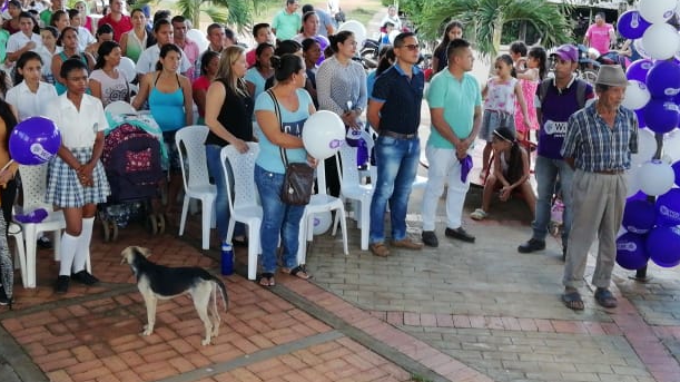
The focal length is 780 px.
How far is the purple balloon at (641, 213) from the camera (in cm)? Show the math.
Edges: (639, 192), (639, 234)
Physical span ≈ 29.0 cm
Span in pixels = 234 − 192 = 42 px
Depth = focal length × physical span ÷ span in pixels = 780 × 29.0 ÷ 42 = 538.6 cm
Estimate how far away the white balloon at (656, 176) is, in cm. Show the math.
Edges: (656, 159), (656, 196)
Physical span ≈ 24.8 cm
Span in pixels = 196 − 159 = 37 px
Depth = focal length × physical span ÷ span in pixels = 780 × 24.8 ÷ 37 = 522.8 cm
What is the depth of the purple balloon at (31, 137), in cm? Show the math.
Edges: (8, 141), (61, 141)
Physical span ≈ 30.3 cm
Span in pixels = 61 − 8 = 53 px
Depth = focal length × physical span ÷ span in pixels = 780 × 30.3 ÷ 53 = 445.9 cm
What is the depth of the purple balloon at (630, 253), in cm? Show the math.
Edges: (632, 232), (632, 270)
Physical span ≈ 26.7 cm
Span in pixels = 270 − 232 = 38 px
Depth = focal length × physical span ÷ span in pixels = 780 × 26.7 ÷ 38 = 548.1 cm
